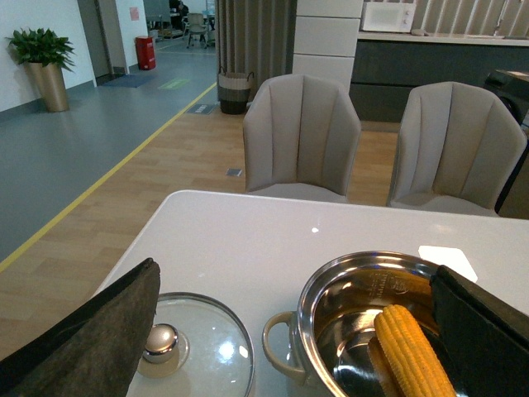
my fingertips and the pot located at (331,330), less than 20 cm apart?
No.
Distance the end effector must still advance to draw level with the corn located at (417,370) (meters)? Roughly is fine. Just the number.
0.12
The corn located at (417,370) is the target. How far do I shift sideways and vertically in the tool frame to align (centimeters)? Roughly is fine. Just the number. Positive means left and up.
(-14, -23)
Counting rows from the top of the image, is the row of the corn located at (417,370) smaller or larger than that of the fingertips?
Larger.
